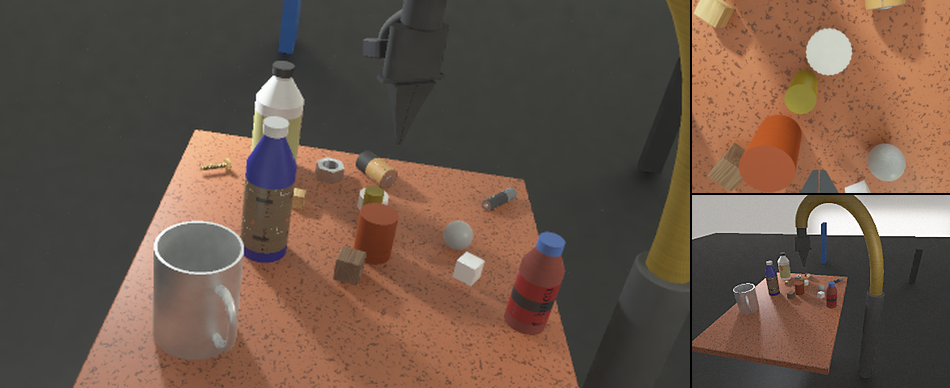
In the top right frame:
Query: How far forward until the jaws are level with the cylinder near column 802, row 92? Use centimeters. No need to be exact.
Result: 8 cm
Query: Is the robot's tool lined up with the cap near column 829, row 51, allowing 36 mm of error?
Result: no
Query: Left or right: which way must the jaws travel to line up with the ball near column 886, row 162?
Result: right
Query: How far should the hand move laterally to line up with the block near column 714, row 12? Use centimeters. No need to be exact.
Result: left: 9 cm
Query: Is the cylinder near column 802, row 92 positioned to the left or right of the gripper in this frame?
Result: left
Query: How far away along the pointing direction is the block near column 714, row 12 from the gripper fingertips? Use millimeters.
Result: 107 mm
